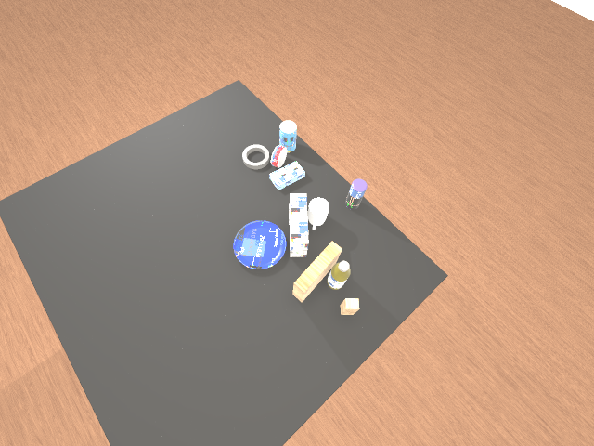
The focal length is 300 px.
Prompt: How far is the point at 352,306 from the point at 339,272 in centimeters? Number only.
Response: 10.5

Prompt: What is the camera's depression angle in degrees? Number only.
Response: 64

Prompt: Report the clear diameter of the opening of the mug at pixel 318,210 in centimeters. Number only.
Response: 6.9

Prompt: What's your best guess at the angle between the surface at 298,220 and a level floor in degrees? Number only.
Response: 0

